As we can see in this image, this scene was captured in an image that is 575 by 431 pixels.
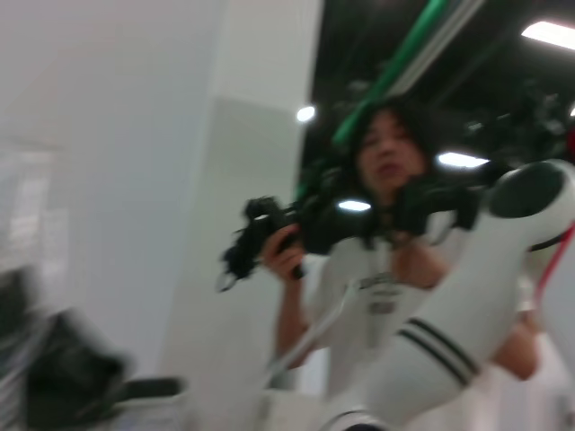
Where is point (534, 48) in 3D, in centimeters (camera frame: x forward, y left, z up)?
(388.3, -177.2, 119.8)

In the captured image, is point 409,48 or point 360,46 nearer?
point 409,48

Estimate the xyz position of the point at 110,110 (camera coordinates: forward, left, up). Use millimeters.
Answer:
(827, 256, 161)

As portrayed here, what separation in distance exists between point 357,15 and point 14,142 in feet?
13.16

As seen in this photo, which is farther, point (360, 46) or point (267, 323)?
point (360, 46)

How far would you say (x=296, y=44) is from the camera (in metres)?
2.09

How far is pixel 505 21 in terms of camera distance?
372.4 cm

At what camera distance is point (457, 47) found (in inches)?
158.95

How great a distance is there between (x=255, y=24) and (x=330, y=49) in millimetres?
2845

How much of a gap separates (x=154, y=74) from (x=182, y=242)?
27.6cm

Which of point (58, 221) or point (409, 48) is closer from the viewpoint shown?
point (58, 221)

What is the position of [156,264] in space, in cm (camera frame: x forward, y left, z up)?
(77.7, 17.7, -6.6)

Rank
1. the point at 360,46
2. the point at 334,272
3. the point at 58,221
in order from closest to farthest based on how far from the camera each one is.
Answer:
the point at 58,221 → the point at 334,272 → the point at 360,46

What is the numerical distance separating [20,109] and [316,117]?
4.58 m

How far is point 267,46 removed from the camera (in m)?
2.06

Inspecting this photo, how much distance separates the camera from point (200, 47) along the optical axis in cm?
90.4

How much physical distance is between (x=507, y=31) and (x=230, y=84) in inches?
103.84

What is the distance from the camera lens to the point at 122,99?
0.84 metres

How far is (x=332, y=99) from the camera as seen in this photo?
5196 mm

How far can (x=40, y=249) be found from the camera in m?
0.74

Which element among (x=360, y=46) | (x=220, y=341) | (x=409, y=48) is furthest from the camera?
(x=360, y=46)

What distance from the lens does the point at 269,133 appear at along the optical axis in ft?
6.37

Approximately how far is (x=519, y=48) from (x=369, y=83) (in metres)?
1.39
